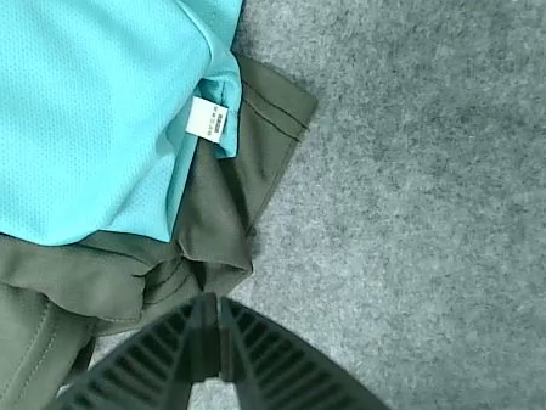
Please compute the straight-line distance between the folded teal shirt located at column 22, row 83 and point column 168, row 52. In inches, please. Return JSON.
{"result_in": 1.8}
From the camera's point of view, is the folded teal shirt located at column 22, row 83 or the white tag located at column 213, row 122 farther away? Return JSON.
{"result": "white tag"}
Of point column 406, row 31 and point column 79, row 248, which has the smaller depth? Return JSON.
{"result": "point column 79, row 248"}
